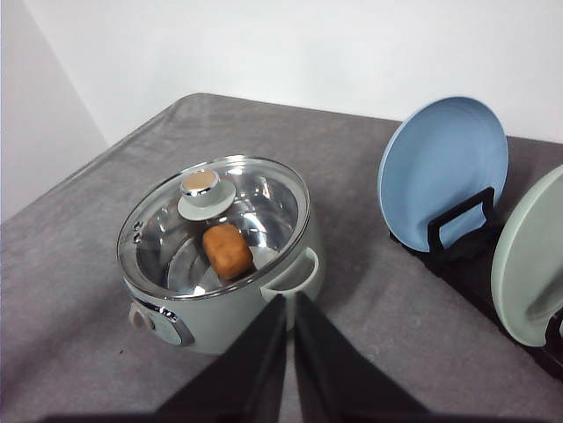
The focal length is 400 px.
How far off is the surface at (324, 18) from whoever took this picture (inches)? Answer in a sentence.
The estimated depth of the surface at (324, 18) from the camera is 30.0 in.

whether the surface at (284, 36) is farther from the viewer than the surface at (18, 389)
True or false?
True

Would the surface at (187, 363) be farther from the viewpoint than the surface at (103, 91)? True or false?
False

Kindly provide the distance between the surface at (284, 36) and the surface at (18, 389). (Unit: inches) Answer in a sentence.
In the real scene, the surface at (284, 36) and the surface at (18, 389) are separated by 29.8 in, point to point.

